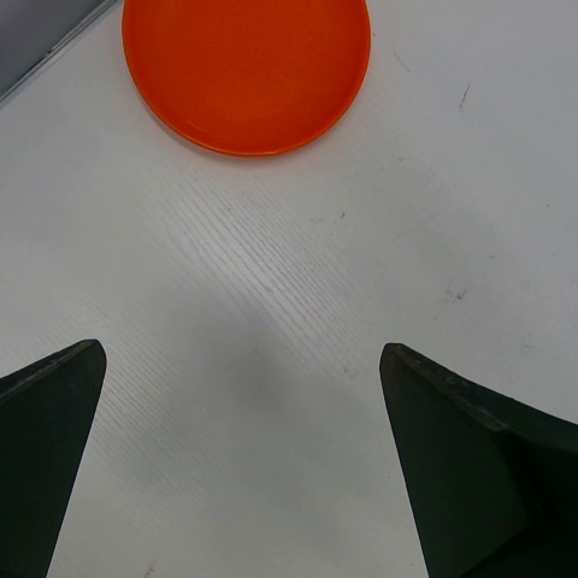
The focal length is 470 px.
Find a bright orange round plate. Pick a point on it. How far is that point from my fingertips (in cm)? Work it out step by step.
Where the fingertips would meet: at (242, 350), depth ≈ 14.9 cm
Bright orange round plate: at (247, 74), depth ≈ 29.5 cm
Ahead = object depth - fingertip depth = 29.5 - 14.9 = 14.6 cm
Right of the fingertips ≈ -0.3 cm
Down from the fingertips ≈ -15.7 cm
Total distance = √(ahead² + right² + down²) = √(14.6² + (-0.3)² + (-15.7)²) = 21.4 cm
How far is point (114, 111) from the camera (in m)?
0.294
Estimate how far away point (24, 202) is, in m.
0.289
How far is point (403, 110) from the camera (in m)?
0.308
